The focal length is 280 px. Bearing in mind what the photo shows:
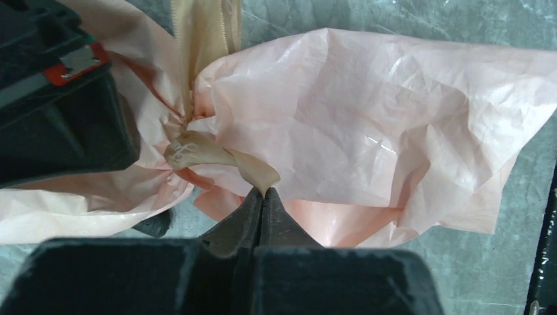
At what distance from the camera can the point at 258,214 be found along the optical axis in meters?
0.102

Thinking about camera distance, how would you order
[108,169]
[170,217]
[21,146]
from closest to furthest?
[21,146], [108,169], [170,217]

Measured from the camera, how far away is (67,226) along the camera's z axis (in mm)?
170

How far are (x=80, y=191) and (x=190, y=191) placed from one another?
62 mm

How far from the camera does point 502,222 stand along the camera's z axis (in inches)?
8.06

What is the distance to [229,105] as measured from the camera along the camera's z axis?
6.95 inches

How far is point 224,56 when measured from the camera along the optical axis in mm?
182

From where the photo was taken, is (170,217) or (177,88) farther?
(170,217)

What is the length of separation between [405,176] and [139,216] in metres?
0.166

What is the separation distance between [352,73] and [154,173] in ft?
0.460

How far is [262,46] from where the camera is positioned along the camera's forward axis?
175 mm

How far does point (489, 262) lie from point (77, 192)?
0.285 m

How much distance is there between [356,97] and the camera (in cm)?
18.0

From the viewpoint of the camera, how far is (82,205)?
0.160 m

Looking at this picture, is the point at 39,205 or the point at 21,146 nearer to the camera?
the point at 21,146

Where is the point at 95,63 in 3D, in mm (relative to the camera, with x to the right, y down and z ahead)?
(-62, -32, 96)

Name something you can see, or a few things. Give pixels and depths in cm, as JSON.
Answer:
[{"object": "tan ribbon", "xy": [226, 159], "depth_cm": 16.3}]

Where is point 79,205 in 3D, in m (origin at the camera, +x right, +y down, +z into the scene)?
(-0.113, 0.026, 0.160)
